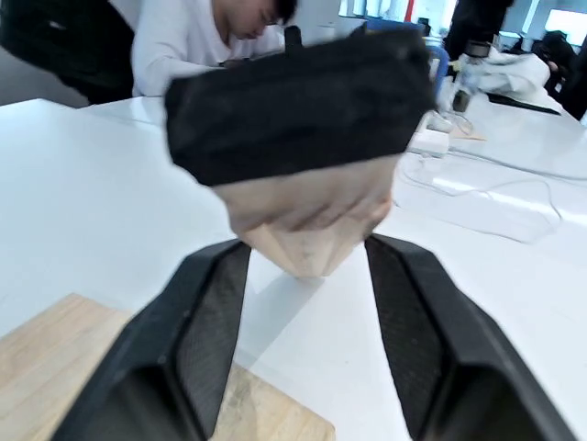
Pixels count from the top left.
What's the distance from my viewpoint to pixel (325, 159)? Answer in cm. roughly 5.8 cm
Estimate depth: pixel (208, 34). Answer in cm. roughly 88.8 cm
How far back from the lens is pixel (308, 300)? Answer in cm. roughly 24.8 cm
